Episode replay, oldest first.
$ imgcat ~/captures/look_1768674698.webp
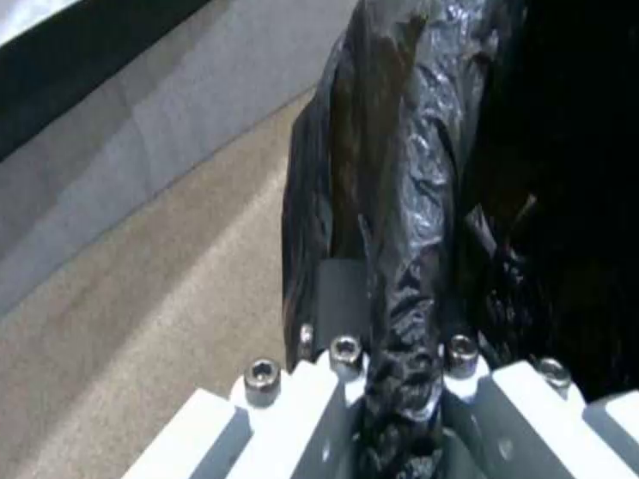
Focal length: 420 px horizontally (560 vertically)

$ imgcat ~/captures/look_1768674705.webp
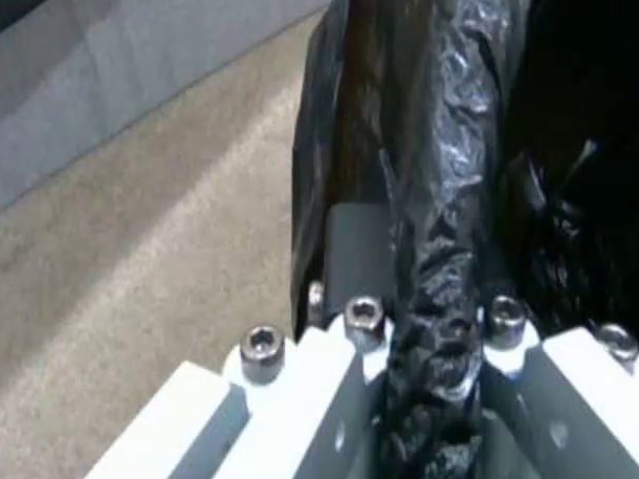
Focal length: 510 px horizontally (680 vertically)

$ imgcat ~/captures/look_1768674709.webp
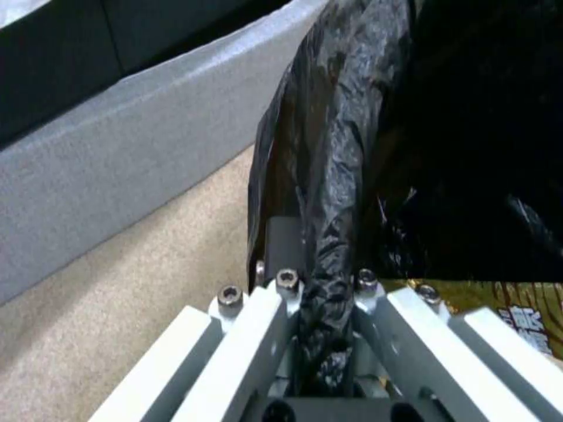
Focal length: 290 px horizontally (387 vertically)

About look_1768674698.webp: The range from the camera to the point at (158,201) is 57.1 centimeters.
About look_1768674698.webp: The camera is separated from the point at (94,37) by 34.8 centimeters.
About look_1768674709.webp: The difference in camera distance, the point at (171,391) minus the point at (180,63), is -39.2 centimeters.
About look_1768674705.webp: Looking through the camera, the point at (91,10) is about 46.7 centimeters away.
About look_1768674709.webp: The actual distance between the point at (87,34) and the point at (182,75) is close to 13.4 centimeters.
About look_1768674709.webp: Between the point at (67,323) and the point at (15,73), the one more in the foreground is the point at (15,73).
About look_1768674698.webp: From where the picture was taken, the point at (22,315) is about 49.0 centimeters away.
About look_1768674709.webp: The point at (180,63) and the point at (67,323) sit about 34.3 centimeters from each other.
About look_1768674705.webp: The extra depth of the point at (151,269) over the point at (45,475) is 8.1 centimeters.
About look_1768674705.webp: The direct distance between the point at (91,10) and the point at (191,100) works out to 15.0 centimeters.
